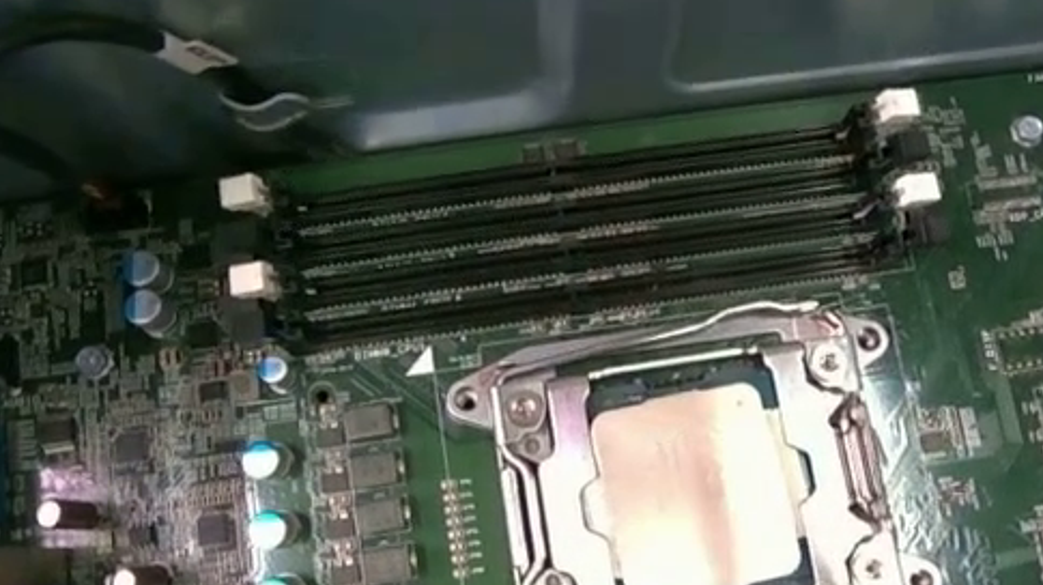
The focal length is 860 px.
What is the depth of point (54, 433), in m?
0.19
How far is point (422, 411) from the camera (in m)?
0.19
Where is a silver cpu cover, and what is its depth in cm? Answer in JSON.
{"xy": [667, 500], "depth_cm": 18.3}
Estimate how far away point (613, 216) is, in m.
0.20
